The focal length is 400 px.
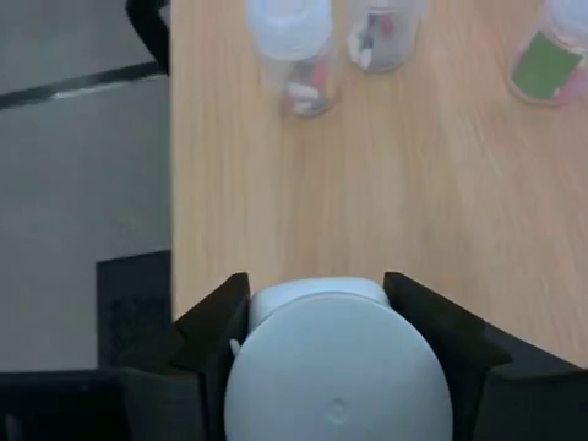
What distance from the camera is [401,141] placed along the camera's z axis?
184 millimetres

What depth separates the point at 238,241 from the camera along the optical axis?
18.2 cm

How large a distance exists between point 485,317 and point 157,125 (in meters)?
1.370

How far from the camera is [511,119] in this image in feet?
0.590

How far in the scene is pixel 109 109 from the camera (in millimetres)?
1409

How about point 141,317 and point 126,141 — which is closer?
point 141,317

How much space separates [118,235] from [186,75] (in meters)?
1.185

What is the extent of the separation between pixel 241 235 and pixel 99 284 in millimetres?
543

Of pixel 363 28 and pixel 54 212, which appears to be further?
pixel 54 212

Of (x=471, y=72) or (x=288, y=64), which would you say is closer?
(x=288, y=64)

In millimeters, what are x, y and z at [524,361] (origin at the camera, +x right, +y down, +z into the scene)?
(35, 22, 61)

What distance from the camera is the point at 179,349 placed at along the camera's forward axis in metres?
0.065

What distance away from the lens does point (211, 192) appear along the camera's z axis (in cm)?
19.1

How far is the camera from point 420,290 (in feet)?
0.309

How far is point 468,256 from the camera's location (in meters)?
0.167

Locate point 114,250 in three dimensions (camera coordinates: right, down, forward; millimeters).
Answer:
(-582, 97, 1258)

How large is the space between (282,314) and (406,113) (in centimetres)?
14.6
